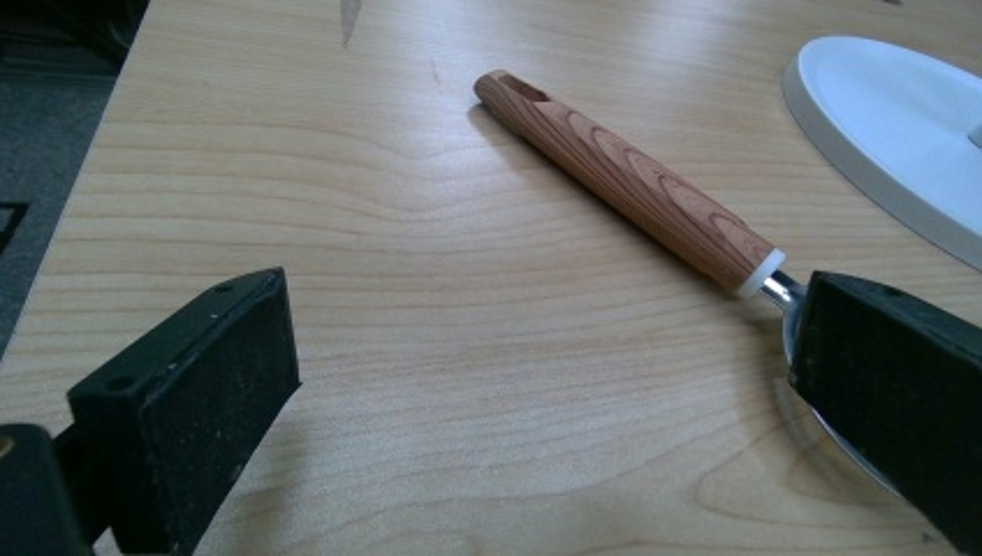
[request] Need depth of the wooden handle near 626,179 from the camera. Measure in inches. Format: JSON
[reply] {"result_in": 6}
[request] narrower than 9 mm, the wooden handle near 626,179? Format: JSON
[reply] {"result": false}
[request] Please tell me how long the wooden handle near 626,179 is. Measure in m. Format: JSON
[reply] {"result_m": 0.12}
